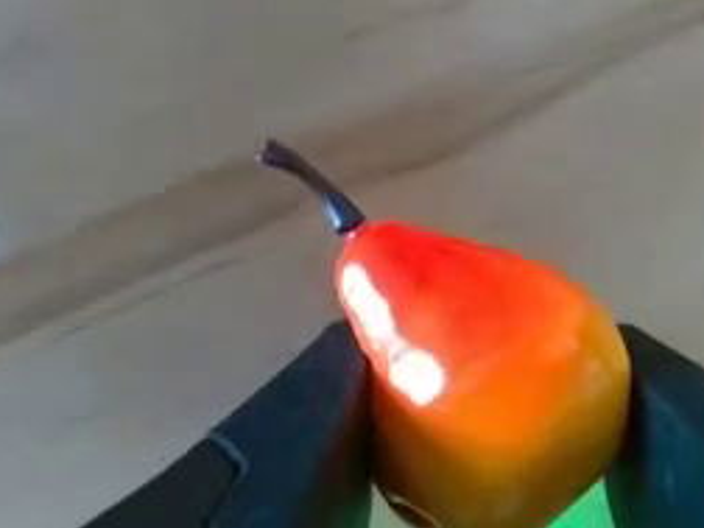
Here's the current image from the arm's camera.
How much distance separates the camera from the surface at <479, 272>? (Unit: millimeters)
The camera is 91mm from the surface at <479, 272>.

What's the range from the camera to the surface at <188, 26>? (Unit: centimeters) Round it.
The camera is 11cm from the surface at <188, 26>.

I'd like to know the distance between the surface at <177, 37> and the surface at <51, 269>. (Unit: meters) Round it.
I'd say 0.03m.

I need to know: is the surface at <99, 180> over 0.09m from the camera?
Yes

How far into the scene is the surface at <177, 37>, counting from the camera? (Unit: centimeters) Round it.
Around 11cm.

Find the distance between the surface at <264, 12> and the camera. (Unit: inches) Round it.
I'd estimate 5in.

